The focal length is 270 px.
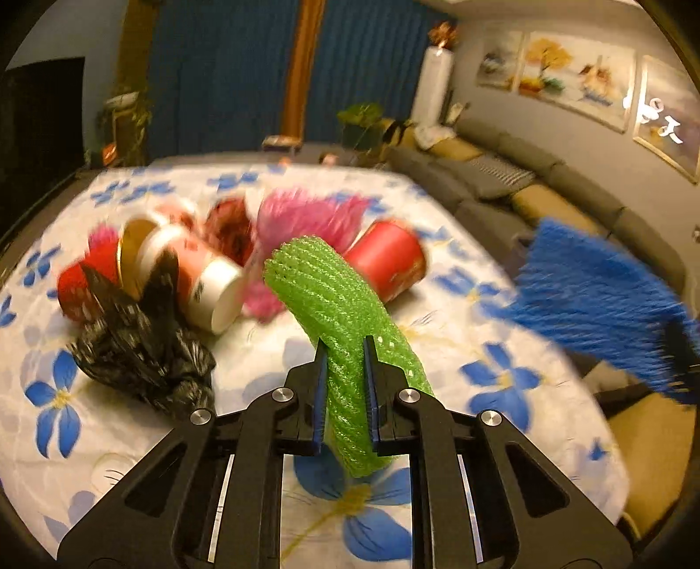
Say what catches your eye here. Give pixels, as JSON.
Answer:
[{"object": "green foam net", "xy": [345, 315]}, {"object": "desk", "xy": [108, 439]}]

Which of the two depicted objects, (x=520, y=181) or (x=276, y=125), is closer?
(x=520, y=181)

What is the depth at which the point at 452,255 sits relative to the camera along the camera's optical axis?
0.364 metres

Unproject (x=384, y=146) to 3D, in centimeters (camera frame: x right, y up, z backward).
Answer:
(34.6, 136.9, -241.1)

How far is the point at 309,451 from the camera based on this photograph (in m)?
0.063

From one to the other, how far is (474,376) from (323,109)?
10.592 feet

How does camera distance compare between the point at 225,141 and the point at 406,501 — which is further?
the point at 225,141

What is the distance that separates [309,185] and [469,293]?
0.335 meters

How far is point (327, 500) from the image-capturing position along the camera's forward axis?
12.1 centimetres

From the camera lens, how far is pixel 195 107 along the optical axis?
211.8 centimetres

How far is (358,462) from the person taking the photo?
3.83 inches

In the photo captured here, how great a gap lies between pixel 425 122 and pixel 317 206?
3.186m

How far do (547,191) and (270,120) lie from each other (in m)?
2.811

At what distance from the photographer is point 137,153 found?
57.30 inches

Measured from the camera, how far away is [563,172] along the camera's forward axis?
1.347m

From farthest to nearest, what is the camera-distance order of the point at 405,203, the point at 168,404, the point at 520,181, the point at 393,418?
the point at 520,181
the point at 405,203
the point at 168,404
the point at 393,418

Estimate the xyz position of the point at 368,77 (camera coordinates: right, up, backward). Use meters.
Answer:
(0.233, 2.425, -2.460)

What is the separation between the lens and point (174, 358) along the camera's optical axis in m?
0.129
